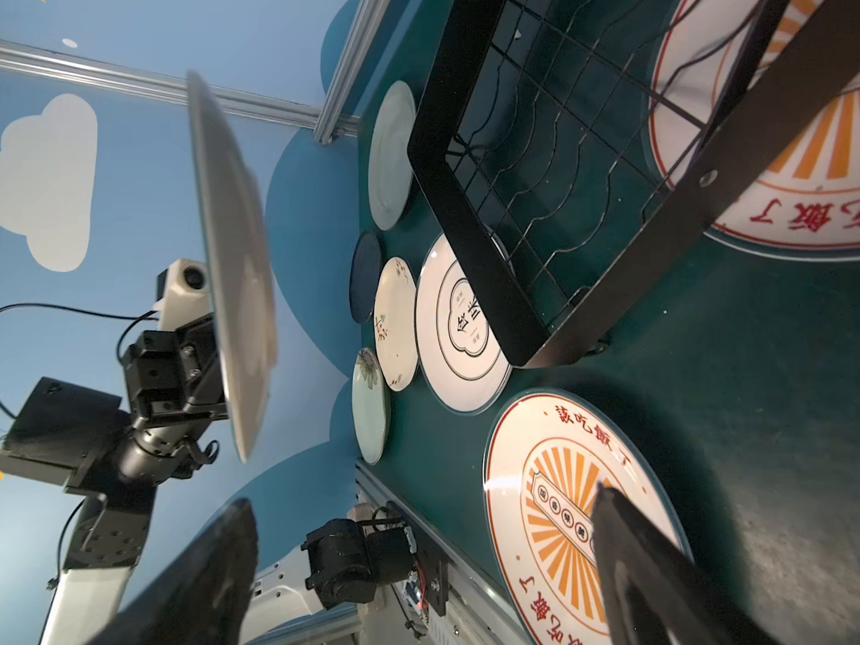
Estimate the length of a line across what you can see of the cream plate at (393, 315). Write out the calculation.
True span ≈ 19.9 cm
Edges: (392, 258), (397, 390)
Apparent span = sqrt((397 - 392)^2 + (390 - 258)^2) = 132 px
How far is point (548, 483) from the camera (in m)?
0.33
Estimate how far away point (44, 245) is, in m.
0.69
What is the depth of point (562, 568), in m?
0.31
